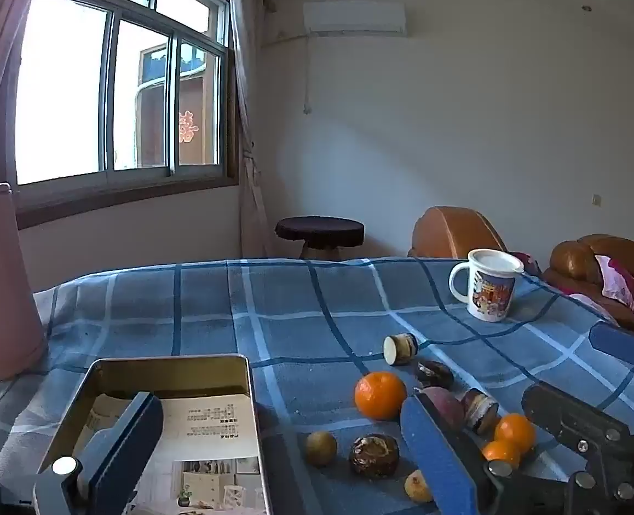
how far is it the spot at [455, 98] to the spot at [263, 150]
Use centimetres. around 163cm
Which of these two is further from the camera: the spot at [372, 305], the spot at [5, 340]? the spot at [372, 305]
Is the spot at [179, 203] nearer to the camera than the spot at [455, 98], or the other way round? the spot at [179, 203]
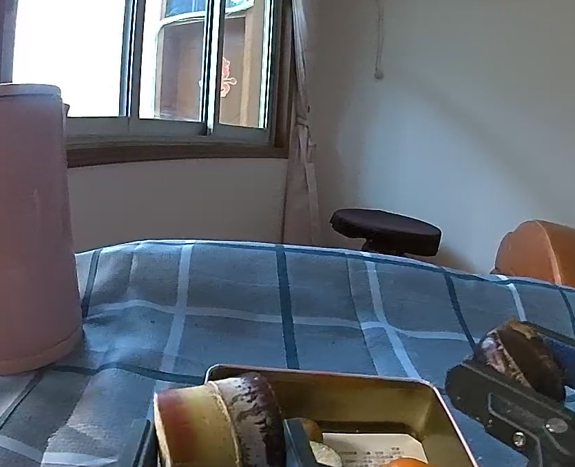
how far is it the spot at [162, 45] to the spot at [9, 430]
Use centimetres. around 169cm
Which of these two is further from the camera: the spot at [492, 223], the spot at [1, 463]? the spot at [492, 223]
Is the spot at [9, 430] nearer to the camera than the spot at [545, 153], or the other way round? the spot at [9, 430]
